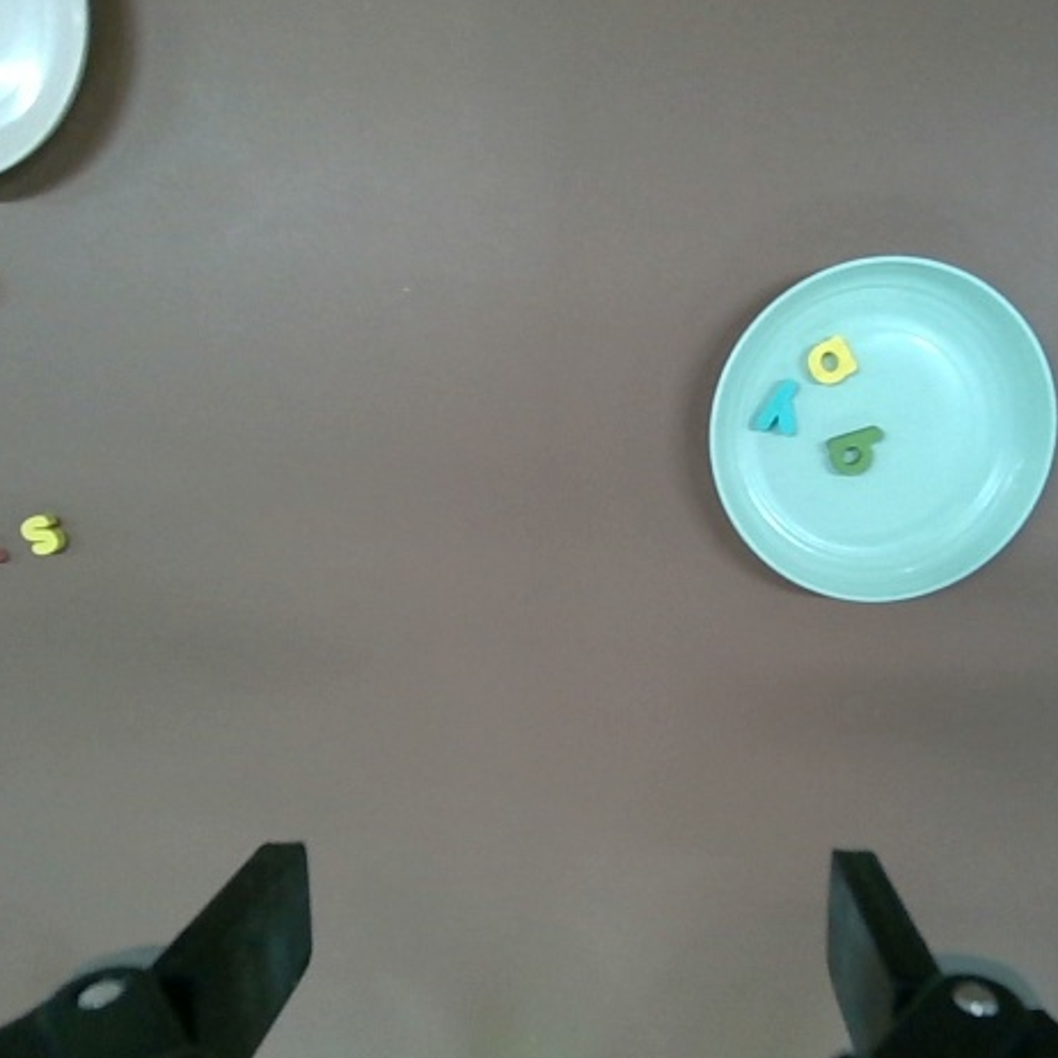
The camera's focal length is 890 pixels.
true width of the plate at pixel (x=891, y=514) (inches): 8
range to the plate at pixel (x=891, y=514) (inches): 21
